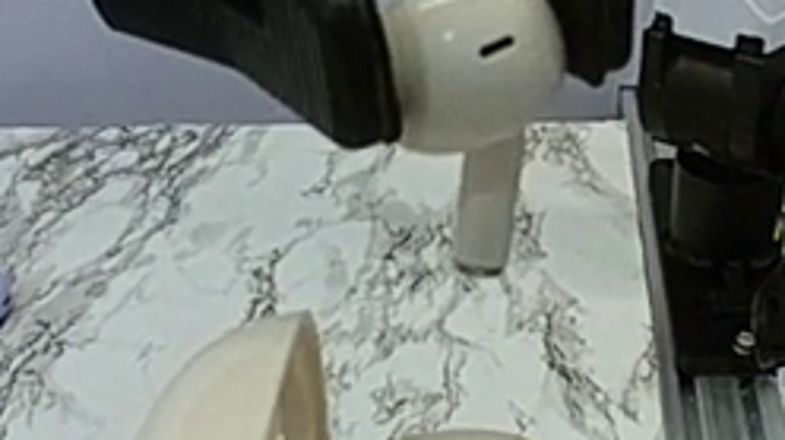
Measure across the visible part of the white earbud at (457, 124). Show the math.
Physical size ≈ 1.2 cm
Endpoints: (402, 130), (544, 116)
Apparent size = √((544 − 402)² + (130 − 116)²) = 143 px
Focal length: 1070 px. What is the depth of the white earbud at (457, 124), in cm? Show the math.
Depth = focal length × physical size ÷ apparent size = 1070 × 1.2 ÷ 143 = 9.0 cm
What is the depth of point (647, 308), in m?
0.552
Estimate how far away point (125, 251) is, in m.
0.621
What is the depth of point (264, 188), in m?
0.680
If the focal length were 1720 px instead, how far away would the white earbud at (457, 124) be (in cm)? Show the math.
Depth = focal length × physical size ÷ apparent size = 1720 × 1.2 ÷ 143 = 14.4 cm
